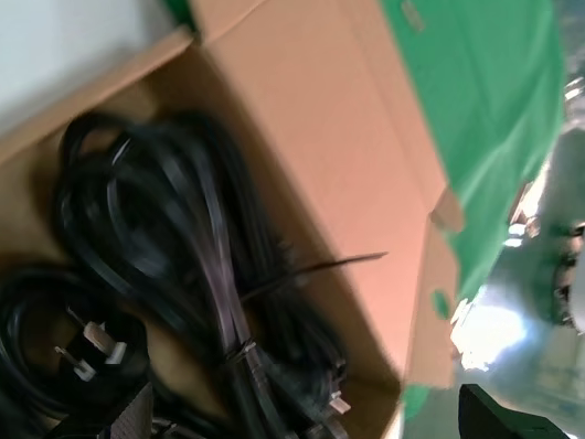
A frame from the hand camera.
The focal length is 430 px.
How far away does point (124, 373) sit from the point where this was shot (centimeters)? Number only. Answer: 16.9
For the log: distance between the plug near (88, 343) and point (499, 10) (centimeters)? Number only. If something is missing from the image, reply NOT_FOUND. Answer: 55.2
Point (217, 321) — depth (centimeters)? Number only. Answer: 17.9
